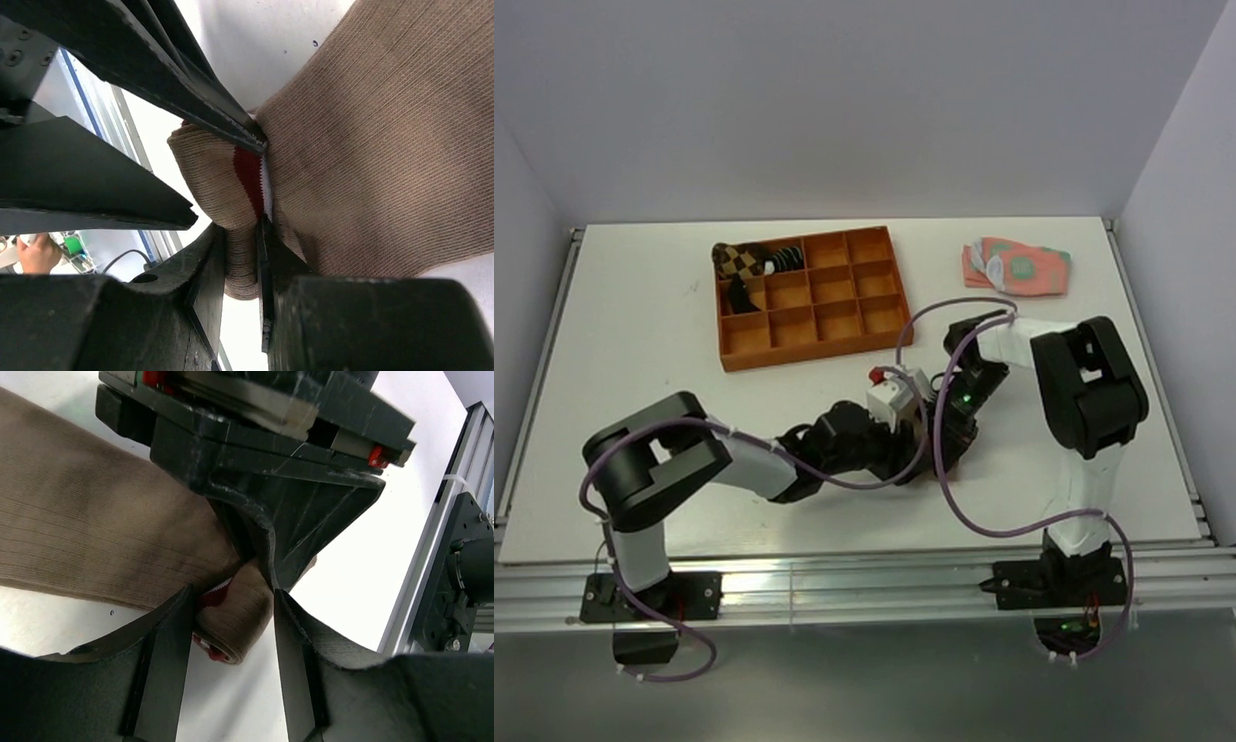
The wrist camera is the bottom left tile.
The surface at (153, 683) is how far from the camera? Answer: It's 3.3 in away.
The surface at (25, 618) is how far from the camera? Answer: It's 5.1 in away.
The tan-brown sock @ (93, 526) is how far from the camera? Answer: It's 5.9 in away.
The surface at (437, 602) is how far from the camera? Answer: It's 10.7 in away.
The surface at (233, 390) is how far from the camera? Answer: It's 2.4 in away.
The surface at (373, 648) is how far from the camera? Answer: It's 9.3 in away.
